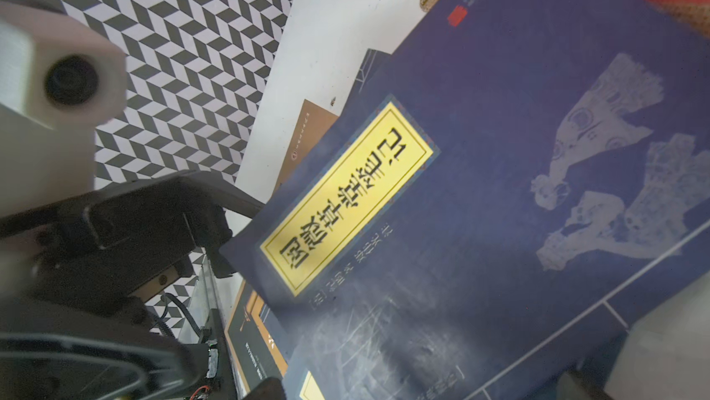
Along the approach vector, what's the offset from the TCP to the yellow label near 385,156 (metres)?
0.057 metres.
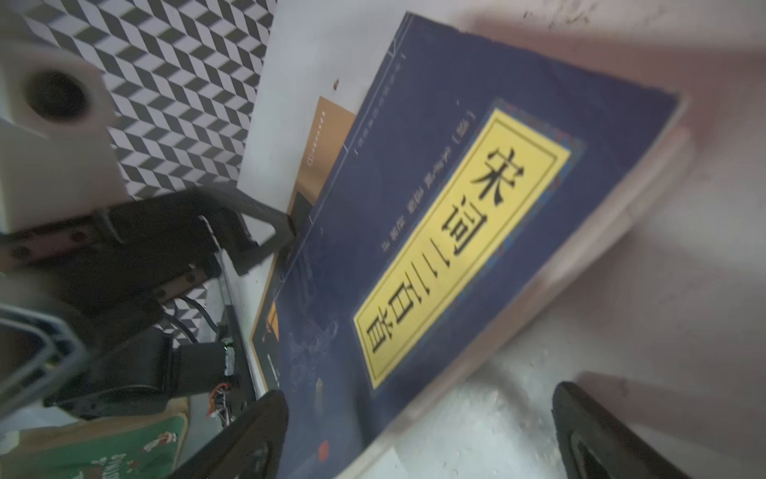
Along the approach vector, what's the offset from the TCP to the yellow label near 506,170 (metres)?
0.015 metres.
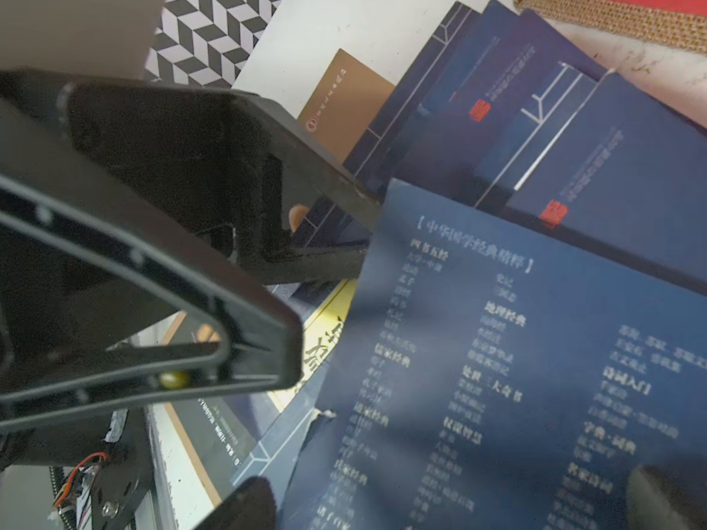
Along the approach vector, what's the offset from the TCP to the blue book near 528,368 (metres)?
0.016 metres.
